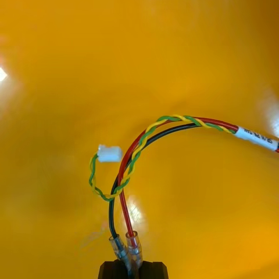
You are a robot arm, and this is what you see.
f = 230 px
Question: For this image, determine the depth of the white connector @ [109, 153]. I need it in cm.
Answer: Approximately 10.8 centimeters.

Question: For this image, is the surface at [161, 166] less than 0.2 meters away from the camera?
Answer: Yes.

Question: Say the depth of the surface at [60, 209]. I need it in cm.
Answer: Approximately 12.6 centimeters.

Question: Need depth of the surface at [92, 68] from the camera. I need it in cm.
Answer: Approximately 9.5 centimeters.

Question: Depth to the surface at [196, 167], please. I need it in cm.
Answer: Approximately 11.8 centimeters.

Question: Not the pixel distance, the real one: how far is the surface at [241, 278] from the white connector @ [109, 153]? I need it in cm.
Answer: Approximately 14.2 centimeters.

